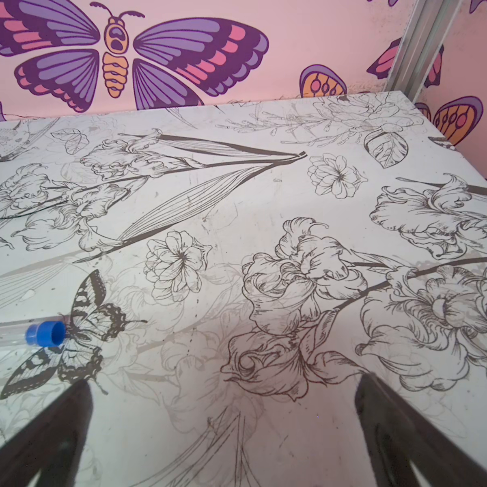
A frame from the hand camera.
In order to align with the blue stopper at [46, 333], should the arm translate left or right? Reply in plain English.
To grasp the blue stopper at [46, 333], the jaws have to slide left.
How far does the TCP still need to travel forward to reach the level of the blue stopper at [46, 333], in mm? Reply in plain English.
Only counting the approach direction, the blue stopper at [46, 333] is forward of the fingertip plane by 71 mm.
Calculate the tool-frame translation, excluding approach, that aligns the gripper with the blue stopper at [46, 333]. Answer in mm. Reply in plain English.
The sideways and vertical offset from the gripper's axis to the blue stopper at [46, 333] is 119 mm left and 45 mm down.
